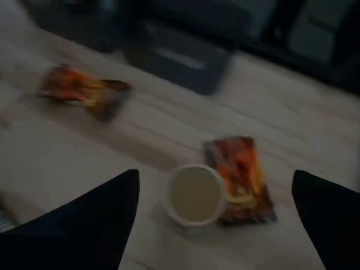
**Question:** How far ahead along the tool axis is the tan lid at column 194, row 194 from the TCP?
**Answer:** ~10 centimetres.

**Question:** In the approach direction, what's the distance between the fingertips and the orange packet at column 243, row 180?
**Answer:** ~20 centimetres.

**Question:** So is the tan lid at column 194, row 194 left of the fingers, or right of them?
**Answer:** Left.

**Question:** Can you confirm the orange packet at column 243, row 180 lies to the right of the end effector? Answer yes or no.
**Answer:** Yes.

